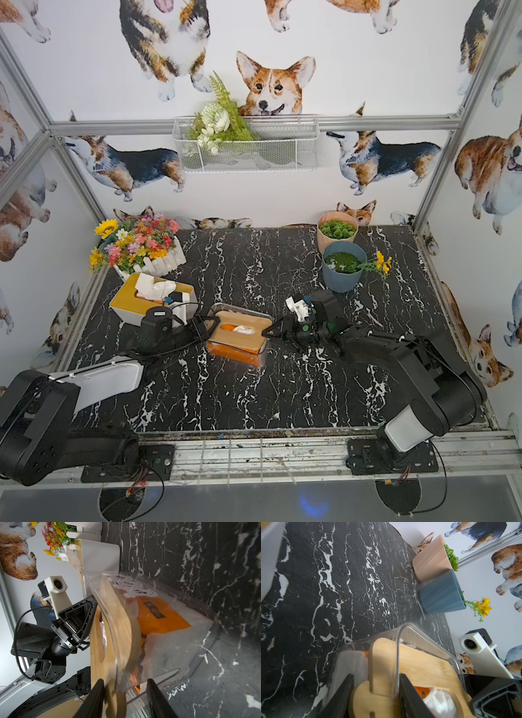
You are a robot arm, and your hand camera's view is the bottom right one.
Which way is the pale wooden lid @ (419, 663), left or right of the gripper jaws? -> Right.
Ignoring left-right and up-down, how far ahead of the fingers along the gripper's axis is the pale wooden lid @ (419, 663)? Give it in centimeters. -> Roughly 3.0 cm.
